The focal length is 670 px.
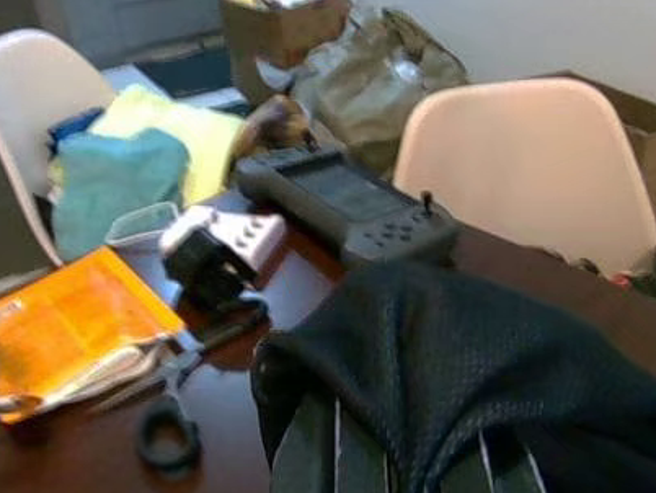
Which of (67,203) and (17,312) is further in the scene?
(67,203)

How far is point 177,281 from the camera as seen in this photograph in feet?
1.573

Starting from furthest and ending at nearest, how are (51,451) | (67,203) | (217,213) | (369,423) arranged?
(67,203) → (217,213) → (51,451) → (369,423)

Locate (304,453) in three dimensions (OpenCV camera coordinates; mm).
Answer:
(-3, 24, 79)

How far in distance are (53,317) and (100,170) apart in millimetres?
619

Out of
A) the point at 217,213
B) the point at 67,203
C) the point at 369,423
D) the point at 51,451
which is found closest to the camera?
the point at 369,423

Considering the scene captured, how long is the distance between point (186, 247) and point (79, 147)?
683 millimetres

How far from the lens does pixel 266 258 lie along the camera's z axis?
0.527 metres

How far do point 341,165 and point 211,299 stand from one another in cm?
18.7

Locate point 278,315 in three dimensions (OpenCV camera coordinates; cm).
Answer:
(-3.4, 4.8, 46.6)

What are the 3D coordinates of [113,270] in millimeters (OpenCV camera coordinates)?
(-166, 18, 517)

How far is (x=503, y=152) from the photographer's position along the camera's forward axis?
727 mm

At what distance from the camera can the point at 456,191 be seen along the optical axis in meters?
0.730

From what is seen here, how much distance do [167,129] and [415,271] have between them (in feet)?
3.717

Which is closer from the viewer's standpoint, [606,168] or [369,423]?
[369,423]

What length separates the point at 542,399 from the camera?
86 mm

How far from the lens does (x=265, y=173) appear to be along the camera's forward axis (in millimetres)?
567

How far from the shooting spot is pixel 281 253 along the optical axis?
53.1 cm

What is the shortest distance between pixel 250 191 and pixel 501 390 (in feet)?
1.669

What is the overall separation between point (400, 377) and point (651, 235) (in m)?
0.751

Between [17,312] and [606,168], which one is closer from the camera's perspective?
[17,312]

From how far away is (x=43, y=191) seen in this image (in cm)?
108.6

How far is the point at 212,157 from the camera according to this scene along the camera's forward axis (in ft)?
3.739
